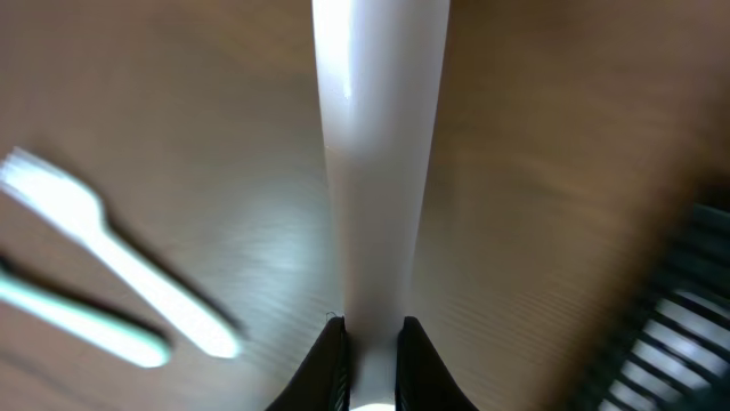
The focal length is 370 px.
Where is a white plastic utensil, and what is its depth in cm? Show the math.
Pixel: (37, 183)
Edges: (7, 158), (241, 346)
Apparent size = √((241 - 7)² + (346 - 158)²) = 300 px
Real size ≈ 17.8 cm
Distance from the camera = focal length · real size / apparent size = 370 · 17.8 / 300 = 22.0 cm
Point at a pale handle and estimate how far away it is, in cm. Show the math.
Pixel: (199, 321)
Edges: (96, 237), (237, 354)
Apparent size = √((237 - 96)² + (354 - 237)²) = 183 px
Real size ≈ 11.3 cm
Distance from the camera = focal length · real size / apparent size = 370 · 11.3 / 183 = 22.8 cm
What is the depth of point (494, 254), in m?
0.232
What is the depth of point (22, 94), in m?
0.208
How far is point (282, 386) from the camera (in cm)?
25.0
